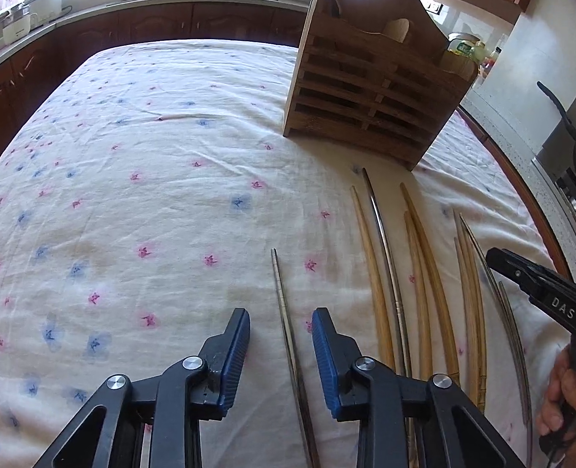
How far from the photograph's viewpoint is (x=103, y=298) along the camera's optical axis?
0.361ft

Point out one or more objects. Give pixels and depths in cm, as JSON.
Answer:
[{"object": "bamboo chopsticks", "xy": [418, 268], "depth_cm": 17.2}, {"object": "metal chopstick", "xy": [281, 293], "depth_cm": 13.8}]

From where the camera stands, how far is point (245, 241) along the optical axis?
6.01 inches

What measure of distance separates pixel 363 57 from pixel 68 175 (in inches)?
9.71

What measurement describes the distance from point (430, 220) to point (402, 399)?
0.616ft

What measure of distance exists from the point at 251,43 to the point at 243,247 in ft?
1.404

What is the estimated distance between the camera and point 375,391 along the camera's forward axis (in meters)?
0.064

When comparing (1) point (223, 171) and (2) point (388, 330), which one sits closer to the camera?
(2) point (388, 330)

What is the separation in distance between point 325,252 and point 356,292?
1.25 inches

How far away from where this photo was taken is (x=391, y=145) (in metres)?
0.230

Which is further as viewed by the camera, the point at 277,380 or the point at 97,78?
the point at 97,78

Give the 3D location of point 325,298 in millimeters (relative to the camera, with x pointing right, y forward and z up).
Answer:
(21, 144, -37)

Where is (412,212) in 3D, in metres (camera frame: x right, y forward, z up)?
(0.107, 0.207, 0.020)

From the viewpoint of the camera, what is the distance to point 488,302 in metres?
0.177

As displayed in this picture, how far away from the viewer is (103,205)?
0.141 m

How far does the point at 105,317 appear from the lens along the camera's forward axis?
0.105 meters

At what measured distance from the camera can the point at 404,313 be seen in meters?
0.151

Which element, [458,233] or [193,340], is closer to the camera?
[193,340]
